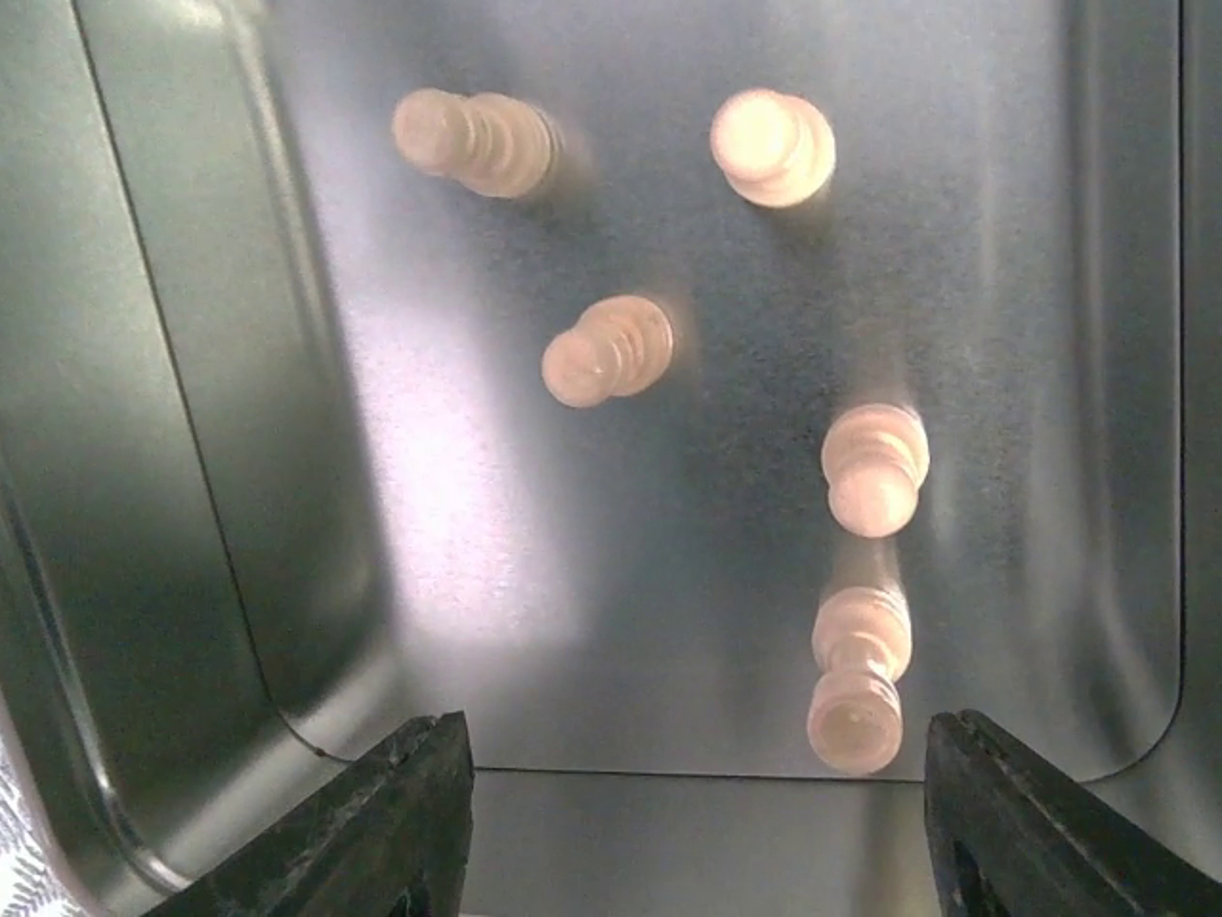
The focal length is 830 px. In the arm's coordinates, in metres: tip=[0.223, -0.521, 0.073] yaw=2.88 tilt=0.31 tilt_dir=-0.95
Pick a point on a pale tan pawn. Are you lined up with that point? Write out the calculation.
Pale tan pawn: pixel (606, 358)
Where the gripper would land: (772, 575)
Offset right in the picture ~ -0.021 m
Offset up in the picture ~ 0.042 m
Picture right, in the arm's axes = (cos(yaw), sin(yaw)) = (cos(2.88), sin(2.88)) = (-0.966, 0.259)
Picture up, in the arm's axes = (-sin(yaw), cos(yaw)) = (-0.259, -0.966)
Move = offset right * picture right + offset up * picture up = -0.021 * (-0.966, 0.259) + 0.042 * (-0.259, -0.966) = (0.009, -0.046) m
Goal = tip + move = (0.223, -0.521) + (0.009, -0.046) = (0.232, -0.567) m
Distance to move = sqrt(0.009**2 + (-0.046)**2) = 0.047 m
Lined up (within 0.02 m)? 0.047 >= 0.02, so no
